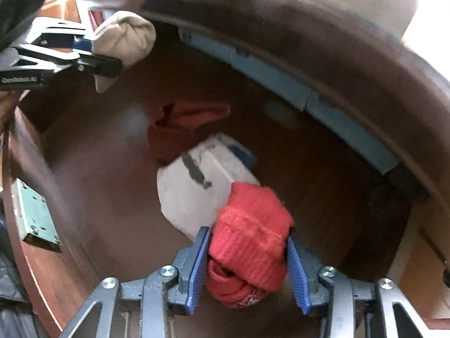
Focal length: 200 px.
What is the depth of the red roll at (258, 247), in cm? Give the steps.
True span ≈ 3.7 cm
Endpoints: (210, 241), (285, 251)
Apparent span = √((285 - 210)² + (251 - 241)²) = 76 px
Depth = focal length × true span / apparent span = 200 × 3.7 / 76 = 9.7 cm
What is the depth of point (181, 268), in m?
0.072
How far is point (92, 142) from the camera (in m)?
0.177
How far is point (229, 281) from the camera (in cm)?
8.7
